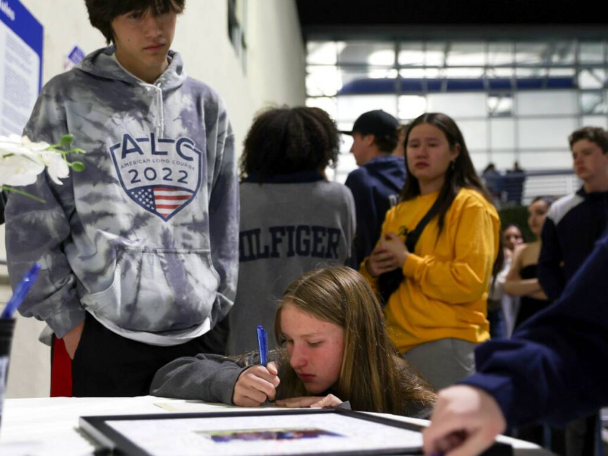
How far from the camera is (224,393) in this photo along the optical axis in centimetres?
132

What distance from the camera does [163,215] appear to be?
176 cm

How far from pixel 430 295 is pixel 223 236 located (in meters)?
0.80

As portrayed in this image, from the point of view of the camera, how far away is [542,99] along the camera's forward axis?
16.7 meters

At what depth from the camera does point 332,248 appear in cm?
244

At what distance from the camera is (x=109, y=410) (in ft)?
3.67

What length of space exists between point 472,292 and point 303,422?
5.15 ft

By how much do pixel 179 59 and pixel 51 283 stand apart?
0.64 m

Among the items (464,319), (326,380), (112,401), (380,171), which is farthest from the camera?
(380,171)

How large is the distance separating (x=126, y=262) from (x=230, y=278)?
0.96 ft

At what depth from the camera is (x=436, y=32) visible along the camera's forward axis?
15688 mm

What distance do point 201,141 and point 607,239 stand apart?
3.93 ft

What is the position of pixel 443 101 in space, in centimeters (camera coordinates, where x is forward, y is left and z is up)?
(1655, -294, 266)

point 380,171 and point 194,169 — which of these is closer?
point 194,169

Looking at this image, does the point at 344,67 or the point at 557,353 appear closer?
the point at 557,353

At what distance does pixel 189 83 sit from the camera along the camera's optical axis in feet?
6.28

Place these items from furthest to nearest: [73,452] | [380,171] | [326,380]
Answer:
1. [380,171]
2. [326,380]
3. [73,452]

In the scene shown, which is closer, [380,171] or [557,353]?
[557,353]

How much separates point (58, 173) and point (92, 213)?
2.94ft

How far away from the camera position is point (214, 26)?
5.22 meters

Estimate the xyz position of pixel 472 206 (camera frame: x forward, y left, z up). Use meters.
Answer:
(2.49, -0.53, 0.07)

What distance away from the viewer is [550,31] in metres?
15.7

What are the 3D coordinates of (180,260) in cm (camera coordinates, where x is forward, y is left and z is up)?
(176, 28, -7)
